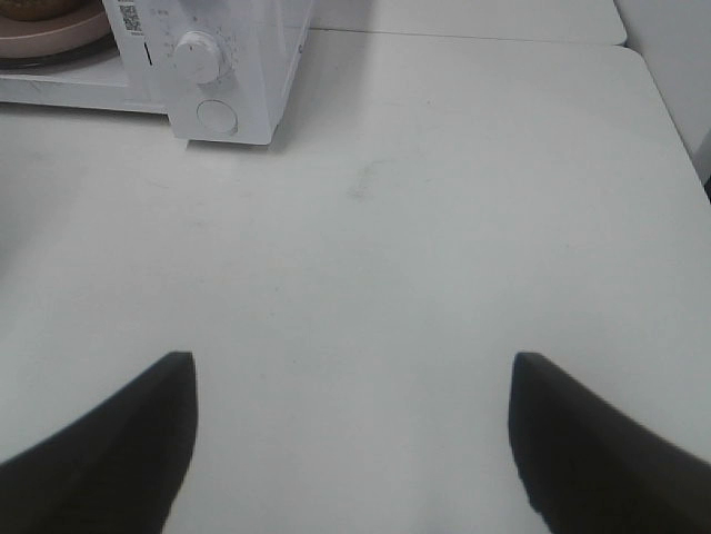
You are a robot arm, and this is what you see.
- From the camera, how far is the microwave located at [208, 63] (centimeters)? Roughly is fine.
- Approximately 44 cm.
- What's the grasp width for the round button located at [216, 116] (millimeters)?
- Approximately 35 mm.
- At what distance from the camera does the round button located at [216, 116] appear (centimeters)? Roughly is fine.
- Approximately 50 cm.
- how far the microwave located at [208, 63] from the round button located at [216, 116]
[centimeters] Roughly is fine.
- Approximately 6 cm.
